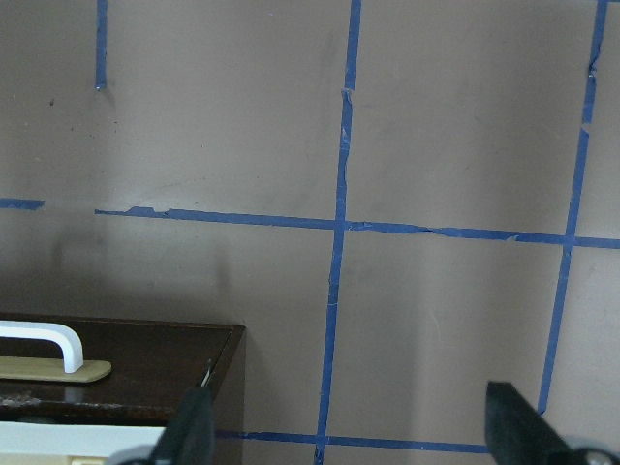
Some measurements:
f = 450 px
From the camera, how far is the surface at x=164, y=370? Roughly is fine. Around 36 centimetres.
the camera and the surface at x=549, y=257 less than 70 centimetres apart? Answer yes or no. Yes.
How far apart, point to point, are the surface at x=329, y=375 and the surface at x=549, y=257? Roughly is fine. Roughly 26 centimetres.
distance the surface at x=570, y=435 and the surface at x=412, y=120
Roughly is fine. I get 39 centimetres.
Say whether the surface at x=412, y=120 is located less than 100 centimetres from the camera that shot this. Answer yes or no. Yes.
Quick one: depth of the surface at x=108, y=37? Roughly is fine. It's about 43 centimetres away.
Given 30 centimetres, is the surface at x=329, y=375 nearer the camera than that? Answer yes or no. No.
